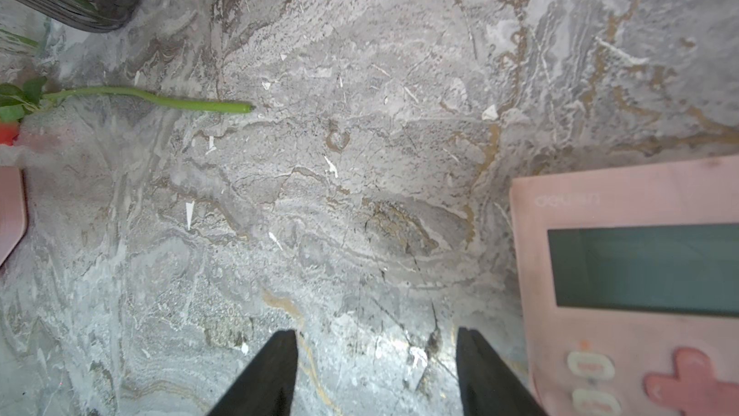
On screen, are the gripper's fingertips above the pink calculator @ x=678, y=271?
No.
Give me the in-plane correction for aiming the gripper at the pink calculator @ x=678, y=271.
Lining the jaws up with the pink calculator @ x=678, y=271 requires a translation of 8.5 cm right and 2.5 cm up.
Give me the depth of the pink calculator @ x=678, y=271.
The distance from the camera to the pink calculator @ x=678, y=271 is 8.7 cm.
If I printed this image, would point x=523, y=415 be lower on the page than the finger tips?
Yes.
